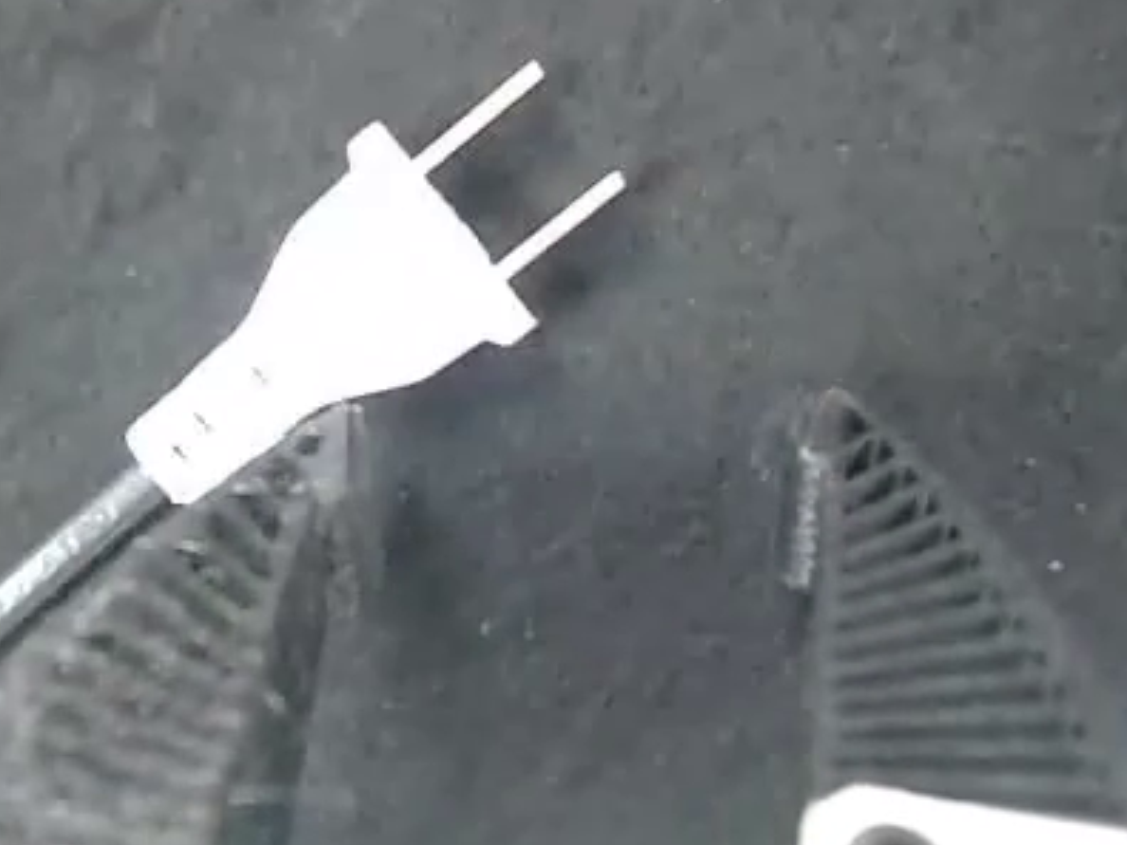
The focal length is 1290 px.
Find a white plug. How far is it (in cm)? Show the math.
Location: (382, 291)
Endpoints: (319, 198), (410, 382)
Span in the image = sqrt((410 - 319)^2 + (382 - 198)^2) = 205 px
Actual span ≈ 2.1 cm
Depth = focal length * actual span / span in the image = 1290 * 2.1 / 205 = 13.2 cm
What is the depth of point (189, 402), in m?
0.130
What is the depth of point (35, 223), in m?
0.131
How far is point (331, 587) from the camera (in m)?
0.116
